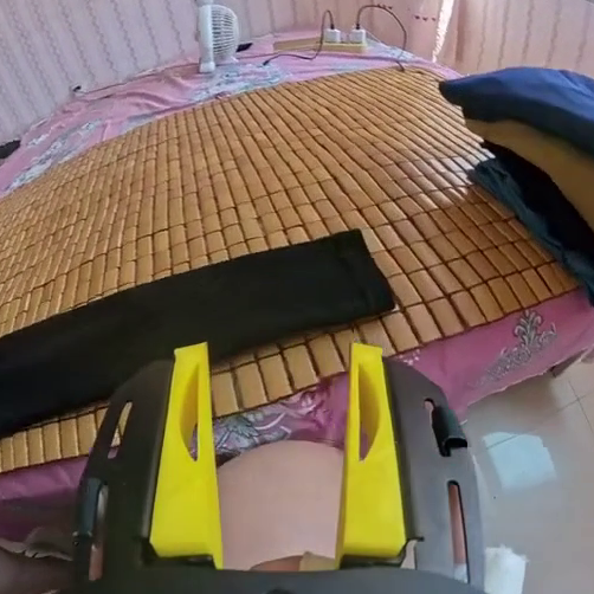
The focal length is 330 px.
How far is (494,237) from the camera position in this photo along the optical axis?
0.348 m

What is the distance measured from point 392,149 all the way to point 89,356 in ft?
1.650

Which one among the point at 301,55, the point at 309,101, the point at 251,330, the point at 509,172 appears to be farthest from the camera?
the point at 301,55

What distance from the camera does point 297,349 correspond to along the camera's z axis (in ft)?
0.945

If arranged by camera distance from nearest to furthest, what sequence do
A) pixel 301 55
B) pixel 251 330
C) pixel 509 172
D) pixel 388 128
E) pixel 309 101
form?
pixel 251 330 → pixel 509 172 → pixel 388 128 → pixel 309 101 → pixel 301 55

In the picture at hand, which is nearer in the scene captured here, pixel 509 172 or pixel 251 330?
pixel 251 330

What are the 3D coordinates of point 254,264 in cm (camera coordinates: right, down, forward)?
(-4.4, -3.5, 35.1)

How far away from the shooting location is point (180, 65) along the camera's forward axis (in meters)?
1.252

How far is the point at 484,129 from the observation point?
373 mm

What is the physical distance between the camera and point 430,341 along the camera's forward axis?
0.279 m

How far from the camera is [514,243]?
1.117 feet

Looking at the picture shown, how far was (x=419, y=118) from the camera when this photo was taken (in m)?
0.579

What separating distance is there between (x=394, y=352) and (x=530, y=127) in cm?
29.9

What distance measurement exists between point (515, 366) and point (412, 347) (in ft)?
0.536

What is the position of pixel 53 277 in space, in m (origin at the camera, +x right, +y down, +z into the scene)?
(-0.360, -0.041, 0.418)

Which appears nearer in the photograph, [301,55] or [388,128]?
[388,128]

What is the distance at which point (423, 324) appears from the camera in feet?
0.947

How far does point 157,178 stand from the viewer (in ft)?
1.793

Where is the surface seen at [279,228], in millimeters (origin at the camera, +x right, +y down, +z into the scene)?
(-20, -82, 397)

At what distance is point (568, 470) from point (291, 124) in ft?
3.250

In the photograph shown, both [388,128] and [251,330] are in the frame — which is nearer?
[251,330]

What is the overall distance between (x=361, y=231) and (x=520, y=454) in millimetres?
678

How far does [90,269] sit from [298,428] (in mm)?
355
